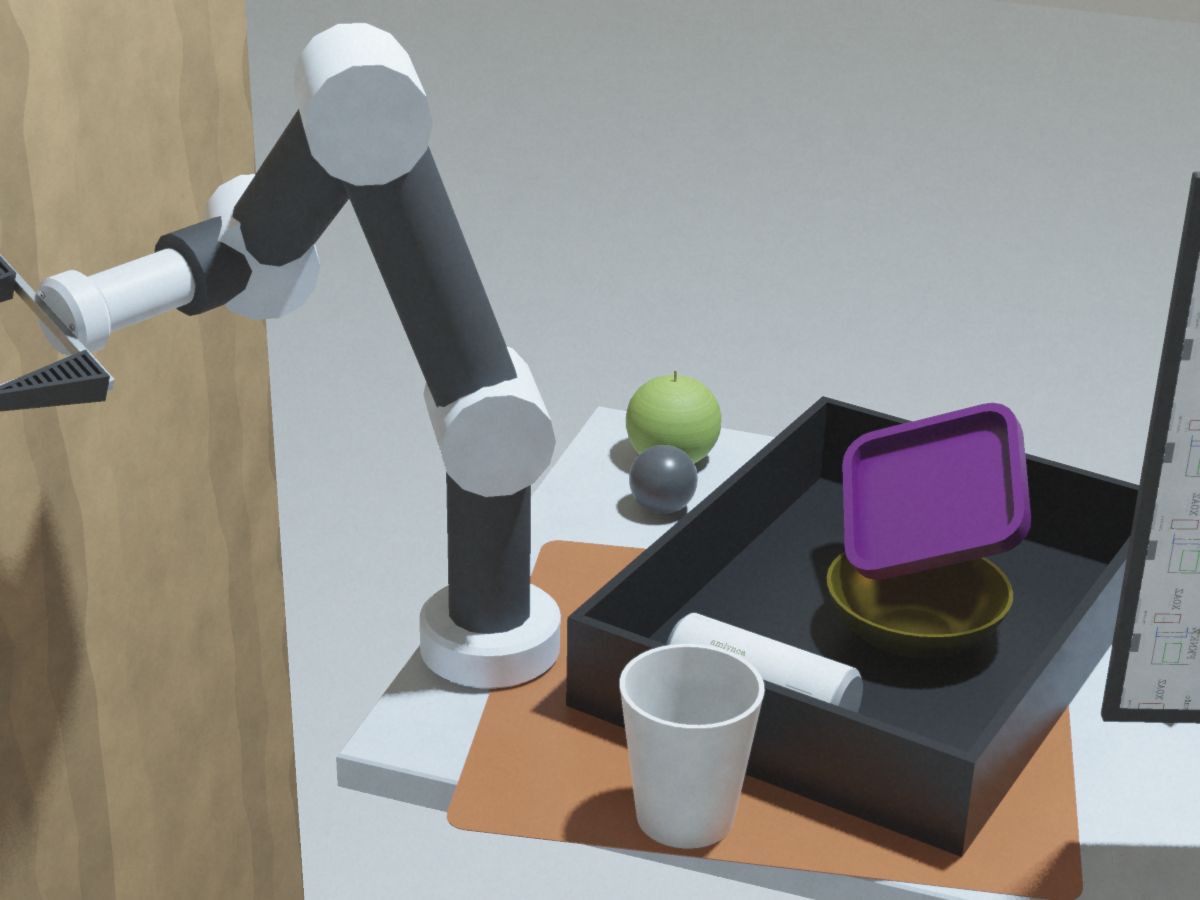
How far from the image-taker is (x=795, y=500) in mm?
1679

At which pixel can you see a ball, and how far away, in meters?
(663, 479), 1.630 meters

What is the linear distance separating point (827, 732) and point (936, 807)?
8.4cm

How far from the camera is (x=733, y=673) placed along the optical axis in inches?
51.28

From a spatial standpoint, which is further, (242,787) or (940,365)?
(940,365)

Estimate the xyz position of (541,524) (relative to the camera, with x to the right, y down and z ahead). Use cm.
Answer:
(-4.8, 6.1, 164.6)

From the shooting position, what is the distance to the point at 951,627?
1511mm

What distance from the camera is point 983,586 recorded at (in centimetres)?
151.9

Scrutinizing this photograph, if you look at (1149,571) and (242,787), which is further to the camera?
(242,787)

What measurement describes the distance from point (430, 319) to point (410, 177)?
0.100 metres

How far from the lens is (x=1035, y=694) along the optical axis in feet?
4.408

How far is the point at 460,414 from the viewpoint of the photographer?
4.387 feet

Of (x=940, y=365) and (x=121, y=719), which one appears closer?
(x=121, y=719)

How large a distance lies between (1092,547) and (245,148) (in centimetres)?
82.2

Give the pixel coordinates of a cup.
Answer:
[689, 759]

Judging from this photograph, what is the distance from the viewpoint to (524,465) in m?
1.366

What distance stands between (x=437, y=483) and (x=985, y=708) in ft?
6.218

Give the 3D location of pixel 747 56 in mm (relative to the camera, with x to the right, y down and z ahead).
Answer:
(382, -1018, 5222)

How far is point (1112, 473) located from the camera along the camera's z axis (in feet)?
10.874
